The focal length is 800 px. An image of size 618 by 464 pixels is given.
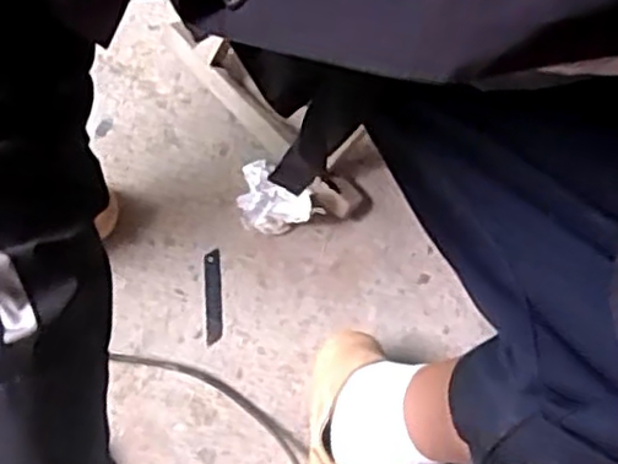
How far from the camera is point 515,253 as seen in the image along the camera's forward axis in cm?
41.3

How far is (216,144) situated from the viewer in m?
0.864

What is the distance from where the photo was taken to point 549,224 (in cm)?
39.4

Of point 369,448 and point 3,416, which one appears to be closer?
point 3,416

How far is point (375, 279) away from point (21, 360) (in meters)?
0.549

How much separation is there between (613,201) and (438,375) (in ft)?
0.912

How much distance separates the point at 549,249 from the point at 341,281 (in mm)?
441

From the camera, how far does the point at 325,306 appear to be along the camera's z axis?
0.814 metres

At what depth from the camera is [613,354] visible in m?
0.370

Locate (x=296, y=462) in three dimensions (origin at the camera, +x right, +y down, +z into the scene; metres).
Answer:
(-0.012, 0.218, 0.759)

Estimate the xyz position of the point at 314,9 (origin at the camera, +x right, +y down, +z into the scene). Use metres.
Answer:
(0.002, -0.067, 0.240)

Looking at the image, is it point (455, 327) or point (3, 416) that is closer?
point (3, 416)

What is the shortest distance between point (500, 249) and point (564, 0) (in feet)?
0.790

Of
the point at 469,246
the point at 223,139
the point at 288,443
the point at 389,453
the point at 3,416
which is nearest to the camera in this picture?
the point at 3,416

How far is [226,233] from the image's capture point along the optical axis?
0.839 meters

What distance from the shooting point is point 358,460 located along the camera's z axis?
0.670 metres

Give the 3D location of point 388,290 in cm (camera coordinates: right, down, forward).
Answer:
(8.1, 6.0, 82.5)

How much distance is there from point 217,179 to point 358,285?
189 millimetres

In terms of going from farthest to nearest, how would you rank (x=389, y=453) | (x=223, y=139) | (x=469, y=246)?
1. (x=223, y=139)
2. (x=389, y=453)
3. (x=469, y=246)

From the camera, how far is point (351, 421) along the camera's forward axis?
690mm

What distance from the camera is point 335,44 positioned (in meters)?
0.239

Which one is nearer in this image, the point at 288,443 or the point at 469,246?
the point at 469,246

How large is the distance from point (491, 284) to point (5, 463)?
257mm
